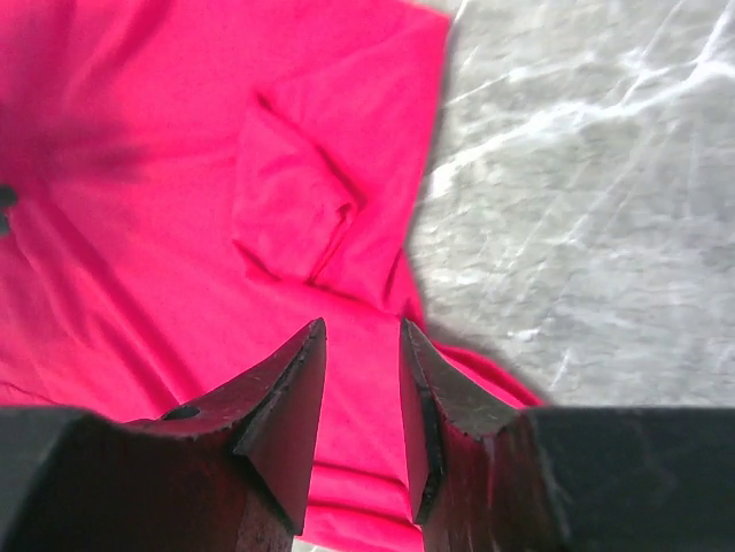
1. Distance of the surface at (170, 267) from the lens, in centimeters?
31.7
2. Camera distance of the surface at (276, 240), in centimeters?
28.9
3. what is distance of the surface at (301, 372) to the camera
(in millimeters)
110
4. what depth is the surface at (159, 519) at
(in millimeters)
49
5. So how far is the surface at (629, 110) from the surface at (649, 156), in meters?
0.025
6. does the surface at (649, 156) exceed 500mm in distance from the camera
No
